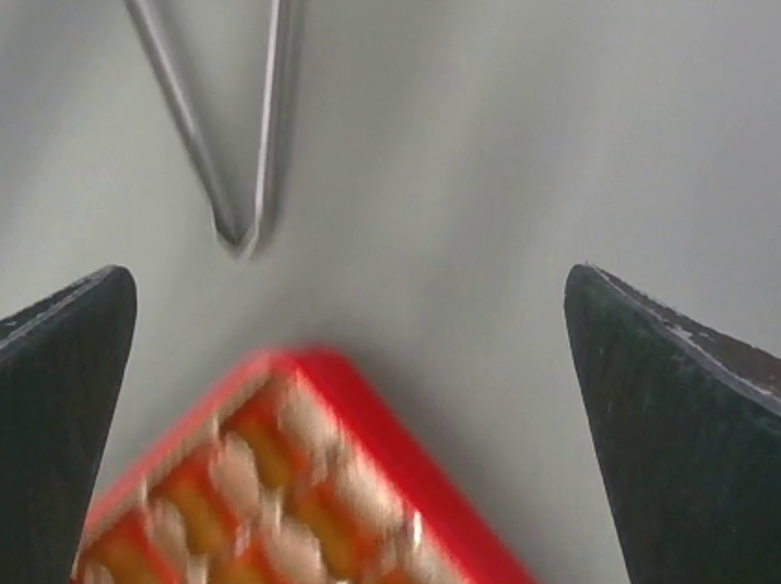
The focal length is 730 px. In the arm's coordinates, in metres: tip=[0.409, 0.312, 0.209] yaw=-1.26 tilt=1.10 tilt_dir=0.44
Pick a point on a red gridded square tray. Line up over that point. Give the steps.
Red gridded square tray: pixel (289, 503)
Going straight down, the gripper lands at: (455, 314)
Error right in the image ≈ -0.075 m
Error up in the image ≈ -0.083 m
Image right, in the arm's axes = (cos(yaw), sin(yaw)) = (cos(-1.26), sin(-1.26)) = (0.306, -0.952)
Image up, in the arm's axes = (-sin(yaw), cos(yaw)) = (0.952, 0.306)
Move = error right × image right + error up × image up = -0.075 × (0.306, -0.952) + (-0.083) × (0.952, 0.306) = (-0.102, 0.046) m
Target = tip + move = (0.409, 0.312) + (-0.102, 0.046) = (0.307, 0.358) m
Distance to move = √((-0.102)² + 0.046²) = 0.112 m
Lined up before moving (within 0.02 m)? 0.112 ≥ 0.02, so no
